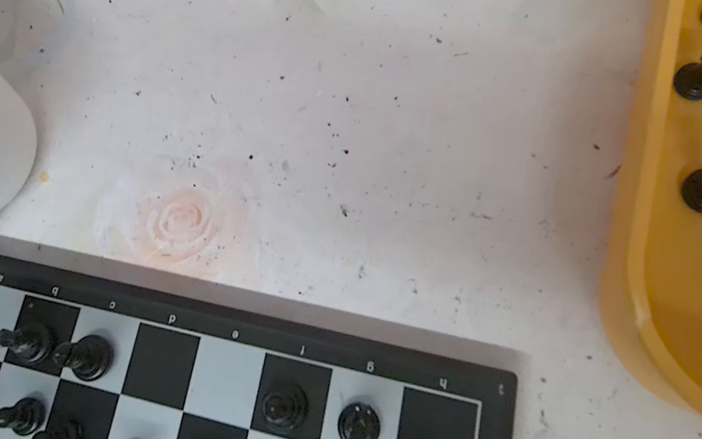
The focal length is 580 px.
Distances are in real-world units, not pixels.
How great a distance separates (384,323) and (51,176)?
200mm

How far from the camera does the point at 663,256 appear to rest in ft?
0.94

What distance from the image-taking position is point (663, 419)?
0.27 metres

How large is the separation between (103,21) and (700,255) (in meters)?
0.34

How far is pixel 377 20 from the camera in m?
0.33

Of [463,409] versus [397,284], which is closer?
[463,409]

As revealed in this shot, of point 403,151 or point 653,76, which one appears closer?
point 653,76

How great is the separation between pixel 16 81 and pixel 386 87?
0.22m

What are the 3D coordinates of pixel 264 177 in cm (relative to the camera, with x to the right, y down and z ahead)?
(-4.9, -2.1, 30.6)

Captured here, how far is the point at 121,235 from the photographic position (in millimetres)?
300

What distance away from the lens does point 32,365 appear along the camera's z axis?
267mm

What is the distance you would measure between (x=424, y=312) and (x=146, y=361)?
0.14 m

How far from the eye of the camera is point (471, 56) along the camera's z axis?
32.1 centimetres

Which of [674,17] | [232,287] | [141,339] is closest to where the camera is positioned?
[674,17]

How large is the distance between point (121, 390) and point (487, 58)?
0.807ft

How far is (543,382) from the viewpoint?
0.911 ft

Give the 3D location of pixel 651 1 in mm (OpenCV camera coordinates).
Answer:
(158, -111, 326)

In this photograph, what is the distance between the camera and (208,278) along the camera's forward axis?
29.3 cm

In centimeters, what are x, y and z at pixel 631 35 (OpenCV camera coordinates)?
(14.6, -9.2, 32.1)

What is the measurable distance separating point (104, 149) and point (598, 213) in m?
0.26

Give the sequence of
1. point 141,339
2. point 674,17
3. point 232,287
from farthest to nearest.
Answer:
point 232,287 > point 141,339 > point 674,17

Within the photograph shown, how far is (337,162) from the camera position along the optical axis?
307 mm
